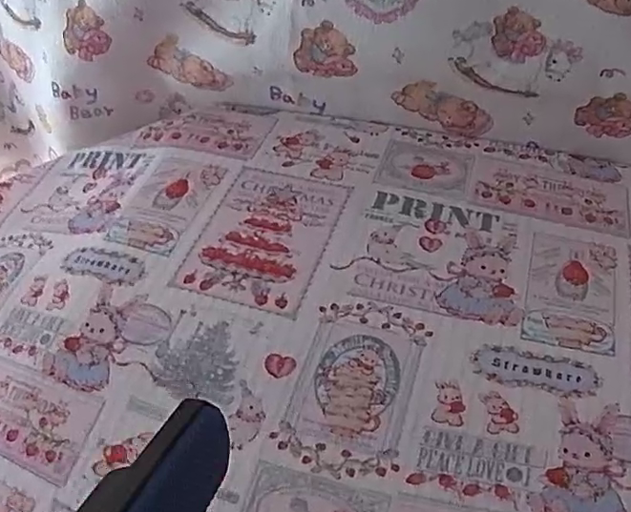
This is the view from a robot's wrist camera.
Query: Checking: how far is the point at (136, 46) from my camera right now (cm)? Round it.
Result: 28 cm
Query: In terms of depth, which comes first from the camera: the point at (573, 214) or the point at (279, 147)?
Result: The point at (573, 214)
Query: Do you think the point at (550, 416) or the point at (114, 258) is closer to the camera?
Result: The point at (550, 416)
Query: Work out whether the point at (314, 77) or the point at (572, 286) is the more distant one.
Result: The point at (314, 77)
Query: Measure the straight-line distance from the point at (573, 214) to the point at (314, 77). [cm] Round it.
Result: 14 cm
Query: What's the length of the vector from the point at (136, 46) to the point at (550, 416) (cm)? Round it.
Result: 26 cm
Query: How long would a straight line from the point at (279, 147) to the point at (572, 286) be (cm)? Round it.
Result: 15 cm
